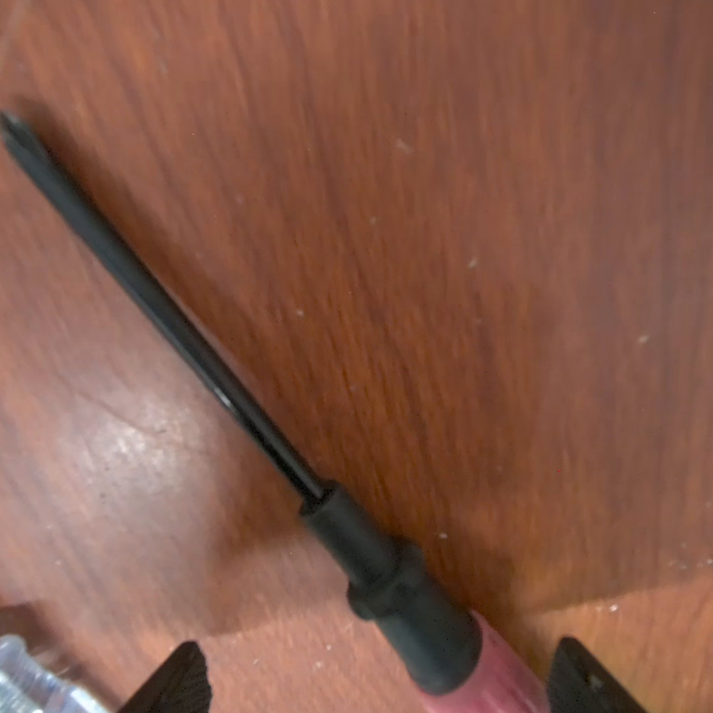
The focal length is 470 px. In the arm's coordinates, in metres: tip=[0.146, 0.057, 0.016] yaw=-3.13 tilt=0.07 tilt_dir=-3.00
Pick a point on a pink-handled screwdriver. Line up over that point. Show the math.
Pink-handled screwdriver: at (487, 704)
Going straight down, the gripper lands at: (389, 638)
Gap right in the picture ≈ 0.019 m
Gap up in the picture ≈ -0.004 m
Picture right, in the arm's axes = (cos(yaw), sin(yaw)) = (cos(-3.13), sin(-3.13)) = (-1.000, -0.012)
Picture up, in the arm's axes = (-sin(yaw), cos(yaw)) = (0.012, -1.000)
Move = gap right * picture right + gap up * picture up = 0.019 * (-1.000, -0.012) + (-0.004) * (0.012, -1.000) = (-0.019, 0.004) m
Target = tip + move = (0.146, 0.057) + (-0.019, 0.004) = (0.127, 0.061) m
Length of the move = sqrt((-0.019)^2 + 0.004^2) = 0.019 m
Lined up before the move (within 0.02 m)? 0.019 < 0.02, so yes
